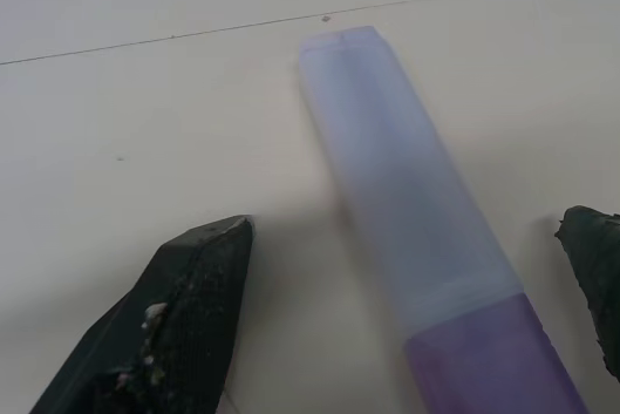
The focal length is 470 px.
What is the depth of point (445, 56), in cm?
13.9
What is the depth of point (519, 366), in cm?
8.2
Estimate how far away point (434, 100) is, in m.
0.13
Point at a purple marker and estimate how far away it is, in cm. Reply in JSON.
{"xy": [503, 400], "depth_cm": 7.8}
